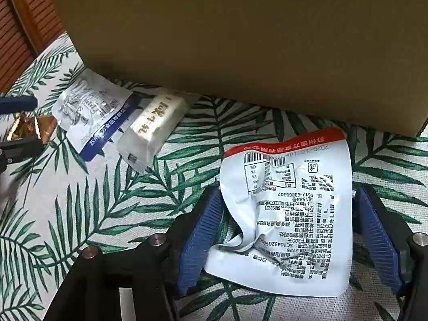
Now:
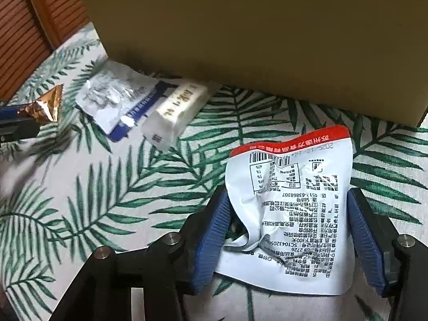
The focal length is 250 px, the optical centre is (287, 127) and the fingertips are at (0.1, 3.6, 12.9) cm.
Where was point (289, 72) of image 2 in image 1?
[274, 80]
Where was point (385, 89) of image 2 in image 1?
[383, 96]
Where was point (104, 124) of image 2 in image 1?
[75, 142]
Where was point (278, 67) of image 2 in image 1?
[261, 75]
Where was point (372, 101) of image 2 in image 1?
[368, 109]
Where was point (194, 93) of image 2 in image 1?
[170, 106]
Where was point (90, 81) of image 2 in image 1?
[66, 92]
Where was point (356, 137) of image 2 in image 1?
[350, 149]
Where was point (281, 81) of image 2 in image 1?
[265, 91]
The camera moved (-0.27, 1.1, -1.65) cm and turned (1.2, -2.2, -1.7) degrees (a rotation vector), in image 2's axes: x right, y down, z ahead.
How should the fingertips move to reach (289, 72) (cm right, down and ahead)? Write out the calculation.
Match in image 1: (274, 80)
Lens distortion: small
Without the rotation = (274, 80) rotated by (-1.2, 2.2, 1.7) degrees = (285, 85)
Disparity in y = 85 - 72 = 13 px
Pixels from centre = 85 - 127 = -42 px
Depth = (focal length * move down - pixels from centre * move ahead) / disparity = (250 * 1.1 - (-42) * (-1.65)) / 13 = (275 - 69.3) / 13 = 205.7 / 13 = 15.8 cm
Right of the camera = (x - centre x) * depth / focal length = (289 - 287) * 15.8 / 250 = 0.1 cm
Down from the camera = (y - centre y) * depth / focal length = (72 - 127) * 15.8 / 250 = -3.5 cm
From the fingertips = (right, down, depth) - fingertips = (0.1, -3.5, 15.8) - (0.1, 3.6, 12.9) = (0.0, -7.1, 2.9) cm
If I closed now, would that point be between the fingertips? no
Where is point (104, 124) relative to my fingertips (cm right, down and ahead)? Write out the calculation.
Match in image 1: (75, 142)
Lens distortion: too large to triangulate
Estimated depth ~ 15.3 cm
Right of the camera ~ -14.0 cm
Down from the camera ~ -0.3 cm
From the fingertips = (right, down, depth) - fingertips = (-14.0, -0.3, 15.3) - (0.1, 3.6, 12.9) = (-14.1, -3.9, 2.4) cm
If I closed now, would that point be between the fingertips? no
